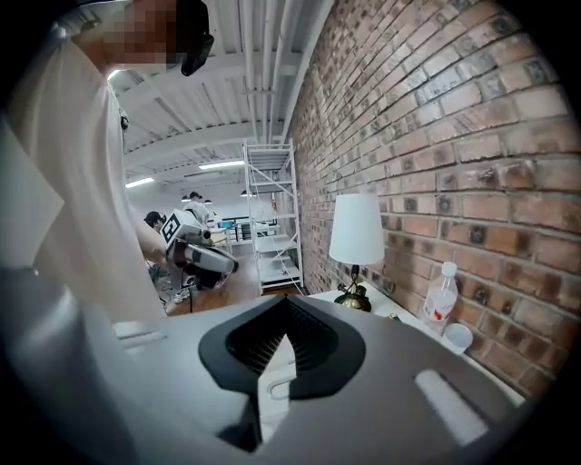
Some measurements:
Give a pixel on a white-shade brass lamp, and its distance along the optical axis in centimetres. Don't guess: give "NOT_FOUND" if it isn't shown. -> <356, 232>, 31.3 centimeters
